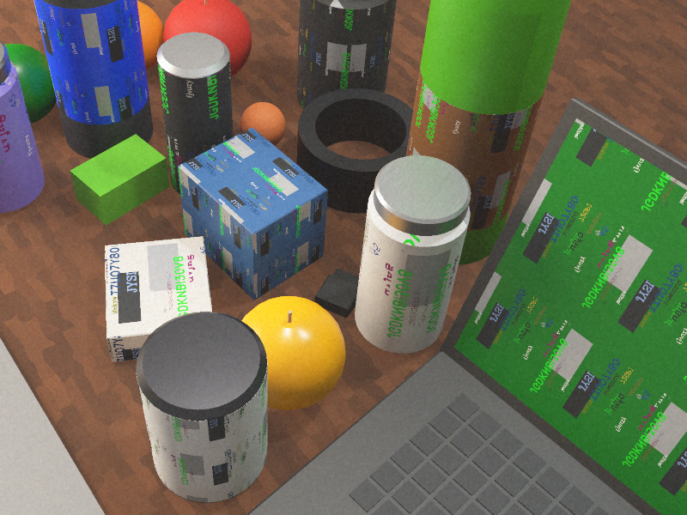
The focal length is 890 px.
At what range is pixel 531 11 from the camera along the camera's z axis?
1.756ft

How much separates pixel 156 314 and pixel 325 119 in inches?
9.44

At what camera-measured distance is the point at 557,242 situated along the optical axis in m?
0.564

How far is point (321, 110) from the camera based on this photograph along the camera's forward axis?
750mm

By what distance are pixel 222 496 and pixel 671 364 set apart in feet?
0.940

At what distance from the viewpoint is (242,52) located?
0.806 meters

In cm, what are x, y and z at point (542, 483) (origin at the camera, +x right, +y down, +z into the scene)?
(12.8, 14.6, 57.5)

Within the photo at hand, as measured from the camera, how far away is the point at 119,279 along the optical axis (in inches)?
25.26

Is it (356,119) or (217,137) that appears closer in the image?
(217,137)

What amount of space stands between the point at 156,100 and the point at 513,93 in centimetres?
36.9

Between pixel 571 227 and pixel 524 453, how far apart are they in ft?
0.503

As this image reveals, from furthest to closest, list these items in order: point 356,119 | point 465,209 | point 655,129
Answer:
point 655,129, point 356,119, point 465,209

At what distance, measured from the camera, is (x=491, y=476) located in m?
0.577

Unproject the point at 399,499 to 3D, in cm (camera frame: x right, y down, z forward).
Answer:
(3.5, 15.2, 56.2)

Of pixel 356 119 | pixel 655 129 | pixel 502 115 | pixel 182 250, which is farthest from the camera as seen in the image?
pixel 655 129

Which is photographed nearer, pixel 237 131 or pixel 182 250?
pixel 182 250

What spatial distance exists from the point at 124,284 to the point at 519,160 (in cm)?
29.8

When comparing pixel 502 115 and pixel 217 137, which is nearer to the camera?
pixel 502 115

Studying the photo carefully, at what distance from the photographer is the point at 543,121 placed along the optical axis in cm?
83.3

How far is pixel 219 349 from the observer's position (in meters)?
0.511

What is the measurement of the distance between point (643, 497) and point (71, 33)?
0.516 m

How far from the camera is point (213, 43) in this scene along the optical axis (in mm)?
659

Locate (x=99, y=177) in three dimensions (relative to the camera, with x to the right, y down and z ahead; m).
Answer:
(-0.193, -0.063, 0.703)
